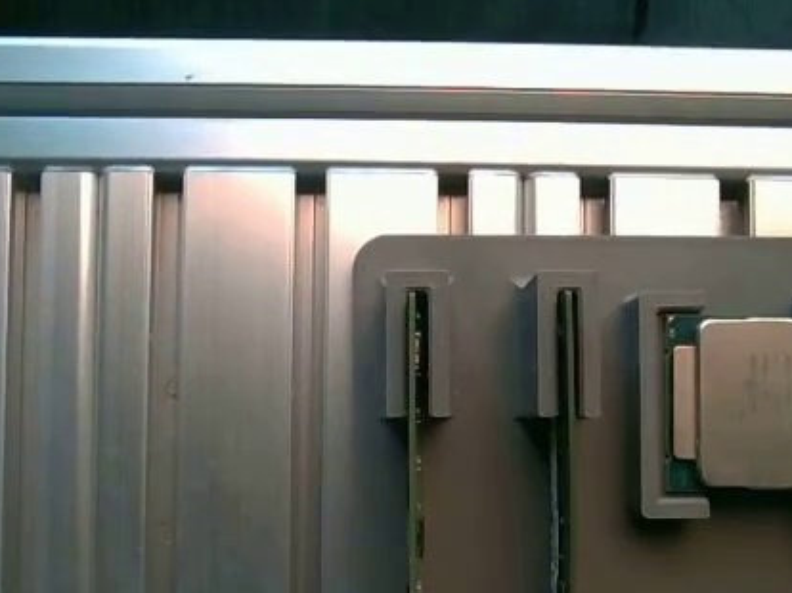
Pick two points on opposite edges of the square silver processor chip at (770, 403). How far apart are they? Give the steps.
Actual span: about 4.2 cm
Opposite edges: (770, 320), (770, 488)
Apparent span = 488 - 320 = 168 px
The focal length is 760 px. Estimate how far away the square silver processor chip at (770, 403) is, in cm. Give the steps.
Distance from the camera = focal length * actual span / apparent span = 760 * 4.2 / 168 = 19.0 cm
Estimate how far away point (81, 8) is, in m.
1.061
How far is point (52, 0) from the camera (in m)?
1.060
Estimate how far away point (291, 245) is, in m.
0.210
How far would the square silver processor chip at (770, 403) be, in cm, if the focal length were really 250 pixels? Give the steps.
Distance from the camera = focal length * actual span / apparent span = 250 * 4.2 / 168 = 6.2 cm
